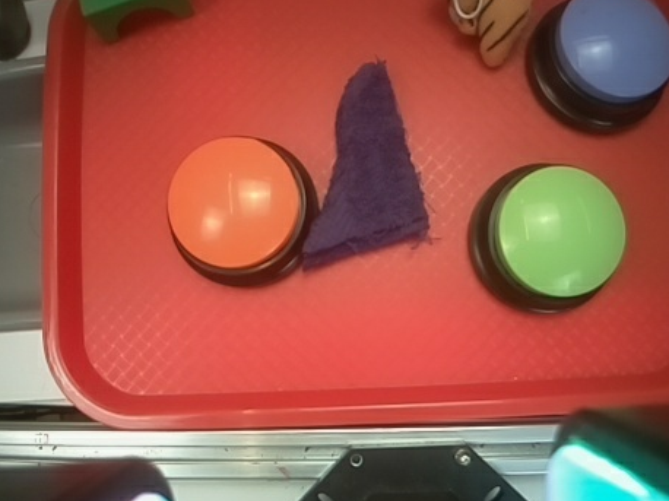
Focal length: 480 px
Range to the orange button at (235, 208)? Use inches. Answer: around 10.3 inches
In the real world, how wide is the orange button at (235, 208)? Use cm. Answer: around 7.8 centimetres
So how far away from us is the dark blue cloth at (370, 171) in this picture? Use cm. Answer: around 28.2 centimetres
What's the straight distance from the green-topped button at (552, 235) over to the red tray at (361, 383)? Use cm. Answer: around 13.8 centimetres
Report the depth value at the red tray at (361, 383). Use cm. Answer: around 29.1 centimetres
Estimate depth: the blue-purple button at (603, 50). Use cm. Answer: around 25.8 centimetres
